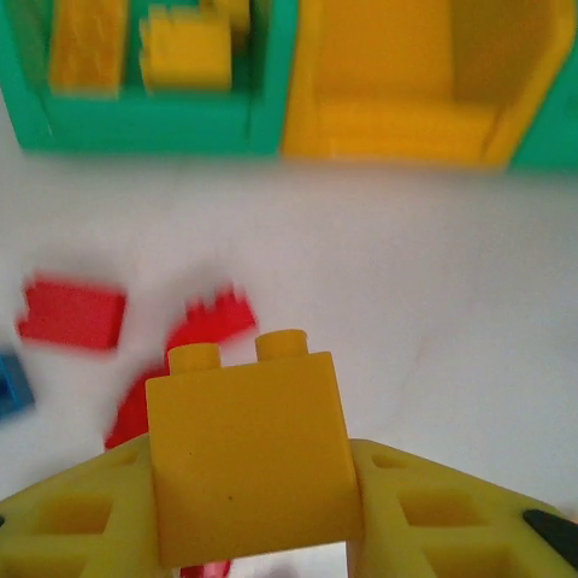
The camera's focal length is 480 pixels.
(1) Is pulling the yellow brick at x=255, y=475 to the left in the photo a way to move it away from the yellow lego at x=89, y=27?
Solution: no
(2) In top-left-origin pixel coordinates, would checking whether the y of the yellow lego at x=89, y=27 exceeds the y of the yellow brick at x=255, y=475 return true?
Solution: no
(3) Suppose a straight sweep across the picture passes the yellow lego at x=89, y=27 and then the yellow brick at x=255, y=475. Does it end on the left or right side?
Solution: right
